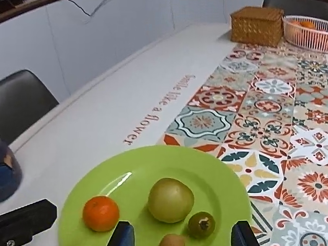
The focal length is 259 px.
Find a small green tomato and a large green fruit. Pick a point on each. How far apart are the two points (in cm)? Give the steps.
Small green tomato: pixel (202, 224), depth ≈ 25.2 cm
Large green fruit: pixel (171, 200), depth ≈ 26.1 cm
Offset across the image ≈ 3.9 cm
Depth offset = 26.1 − 25.2 = 0.9 cm
Total distance = √(offset across the image² + depth offset²) = √(3.9² + 0.9²) = 4.0 cm
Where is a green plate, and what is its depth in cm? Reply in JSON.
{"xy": [123, 184], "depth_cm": 33.4}
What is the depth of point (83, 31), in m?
1.099
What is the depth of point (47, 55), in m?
0.963
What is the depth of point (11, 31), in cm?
76.1
